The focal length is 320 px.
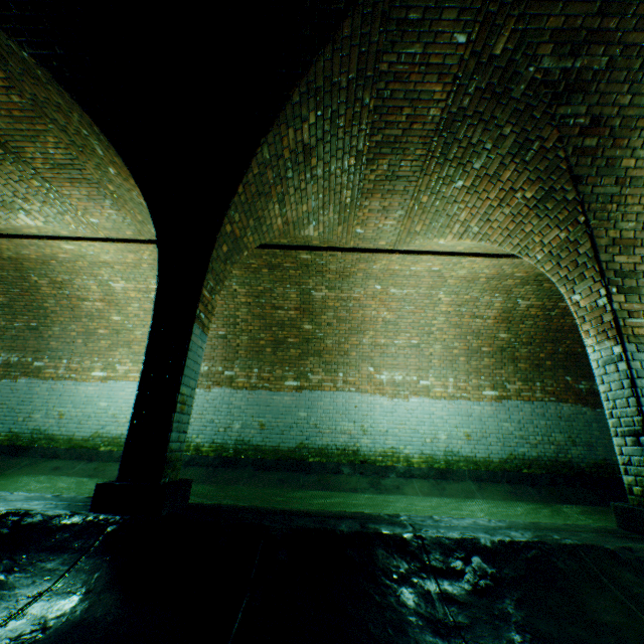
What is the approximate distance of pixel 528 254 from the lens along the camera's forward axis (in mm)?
4523

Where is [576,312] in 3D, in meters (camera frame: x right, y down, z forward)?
(3.14, -0.12, 3.98)

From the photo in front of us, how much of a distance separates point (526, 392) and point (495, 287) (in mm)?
2873

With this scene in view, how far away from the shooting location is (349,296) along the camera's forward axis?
26.0 ft

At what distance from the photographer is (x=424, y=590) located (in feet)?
7.09

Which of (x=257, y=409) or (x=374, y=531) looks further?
(x=257, y=409)

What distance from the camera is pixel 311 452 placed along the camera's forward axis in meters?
7.69

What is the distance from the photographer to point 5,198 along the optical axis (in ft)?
17.1

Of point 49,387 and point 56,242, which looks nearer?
point 56,242

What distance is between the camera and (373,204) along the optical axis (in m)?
5.31

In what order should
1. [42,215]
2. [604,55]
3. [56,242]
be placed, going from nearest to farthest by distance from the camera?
[604,55]
[42,215]
[56,242]

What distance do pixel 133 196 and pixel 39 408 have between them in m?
6.49

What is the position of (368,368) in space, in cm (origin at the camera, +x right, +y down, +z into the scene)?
(121, 121, 830)

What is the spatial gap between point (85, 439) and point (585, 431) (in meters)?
12.1

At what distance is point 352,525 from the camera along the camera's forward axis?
280cm

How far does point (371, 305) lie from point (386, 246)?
1.98 metres

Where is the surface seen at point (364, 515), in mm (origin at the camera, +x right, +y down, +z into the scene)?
(428, 1939, 3223)

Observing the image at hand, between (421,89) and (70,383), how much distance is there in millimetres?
9797

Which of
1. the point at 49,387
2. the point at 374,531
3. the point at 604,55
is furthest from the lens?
the point at 49,387

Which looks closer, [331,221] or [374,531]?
[374,531]

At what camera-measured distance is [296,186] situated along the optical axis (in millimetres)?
4461

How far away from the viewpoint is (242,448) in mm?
7723

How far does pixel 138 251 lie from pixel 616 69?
7.73 m
